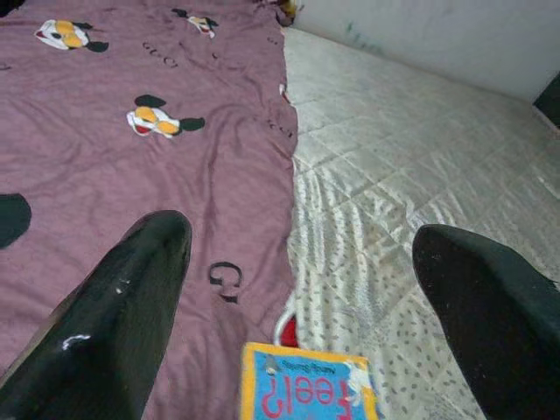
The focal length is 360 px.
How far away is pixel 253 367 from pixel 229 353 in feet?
0.12

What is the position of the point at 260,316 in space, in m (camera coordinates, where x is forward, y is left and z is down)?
(0.420, 0.026, 0.127)

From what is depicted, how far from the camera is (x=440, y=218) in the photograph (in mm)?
704

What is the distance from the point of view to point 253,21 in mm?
1064

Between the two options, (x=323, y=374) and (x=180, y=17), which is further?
(x=180, y=17)

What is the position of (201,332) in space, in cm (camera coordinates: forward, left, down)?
(34.8, 8.0, 12.2)

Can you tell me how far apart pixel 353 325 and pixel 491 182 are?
632mm

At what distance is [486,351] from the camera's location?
0.228 feet

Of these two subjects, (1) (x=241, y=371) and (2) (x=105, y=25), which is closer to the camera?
(1) (x=241, y=371)

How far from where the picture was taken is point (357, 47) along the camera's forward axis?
51.44 inches

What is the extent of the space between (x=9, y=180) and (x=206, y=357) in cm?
35.3

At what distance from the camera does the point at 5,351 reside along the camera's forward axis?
0.32 m

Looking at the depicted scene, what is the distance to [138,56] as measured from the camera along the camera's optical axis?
2.462 feet

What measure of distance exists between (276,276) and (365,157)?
0.43 meters

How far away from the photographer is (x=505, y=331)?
6.5 centimetres

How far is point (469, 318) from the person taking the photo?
75 millimetres

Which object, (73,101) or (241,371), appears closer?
(241,371)
